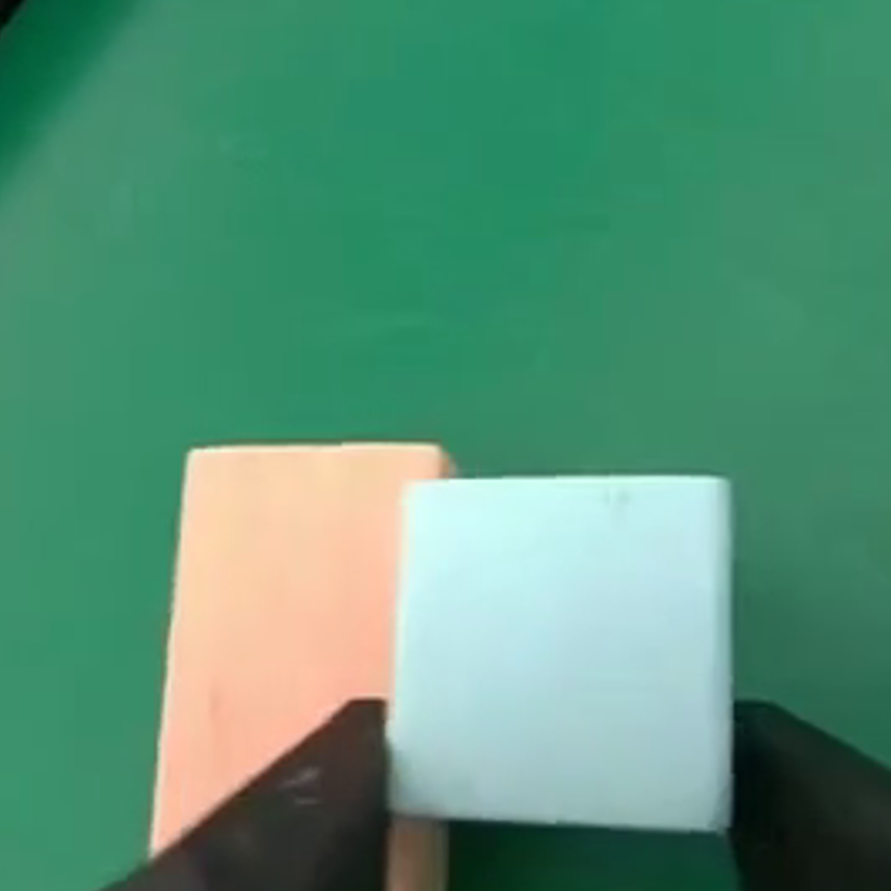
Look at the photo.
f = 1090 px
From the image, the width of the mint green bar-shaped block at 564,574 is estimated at 2.9 cm.
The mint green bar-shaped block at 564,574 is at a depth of 9.5 cm.
